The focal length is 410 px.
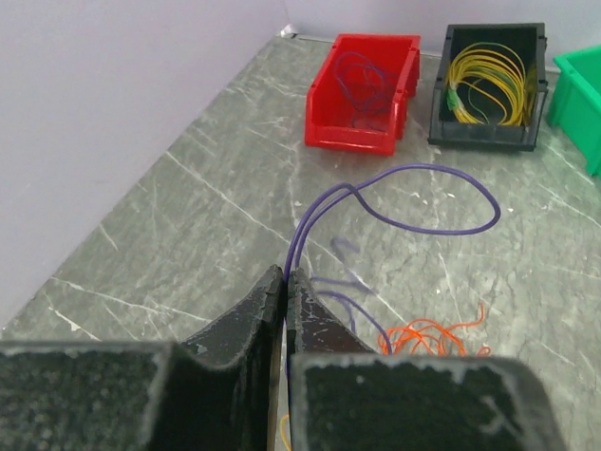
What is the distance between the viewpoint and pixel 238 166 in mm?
593

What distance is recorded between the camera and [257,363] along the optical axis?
7.0 cm

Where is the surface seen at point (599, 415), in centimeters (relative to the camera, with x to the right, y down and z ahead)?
(24.9, 15.8, 33.3)

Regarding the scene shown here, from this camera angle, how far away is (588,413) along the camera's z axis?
33.5 centimetres

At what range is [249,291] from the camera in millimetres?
470

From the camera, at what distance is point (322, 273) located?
463 millimetres

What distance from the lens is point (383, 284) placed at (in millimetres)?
441

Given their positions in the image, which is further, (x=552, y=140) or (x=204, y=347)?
(x=552, y=140)

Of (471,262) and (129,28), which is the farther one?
(129,28)

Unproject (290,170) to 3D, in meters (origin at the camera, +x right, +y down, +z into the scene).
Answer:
(-0.014, -0.076, 0.567)

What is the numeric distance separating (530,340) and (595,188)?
8.14 inches

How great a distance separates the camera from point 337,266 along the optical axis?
18.32 inches

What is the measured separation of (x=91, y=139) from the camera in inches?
21.24

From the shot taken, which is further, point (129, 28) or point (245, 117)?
point (245, 117)

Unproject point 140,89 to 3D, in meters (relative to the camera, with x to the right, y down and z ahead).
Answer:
(-0.227, -0.192, 0.580)

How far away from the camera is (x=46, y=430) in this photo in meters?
0.030

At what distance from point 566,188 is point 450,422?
1.727 ft

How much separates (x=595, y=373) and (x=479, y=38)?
436 millimetres

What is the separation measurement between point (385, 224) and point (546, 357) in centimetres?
20.9

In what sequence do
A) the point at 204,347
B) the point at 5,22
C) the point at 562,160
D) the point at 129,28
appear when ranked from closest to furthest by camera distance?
the point at 204,347 → the point at 5,22 → the point at 562,160 → the point at 129,28

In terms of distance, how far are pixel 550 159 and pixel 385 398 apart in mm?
555

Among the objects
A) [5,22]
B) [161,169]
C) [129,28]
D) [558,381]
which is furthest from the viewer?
[161,169]

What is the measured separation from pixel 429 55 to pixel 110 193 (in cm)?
55.7
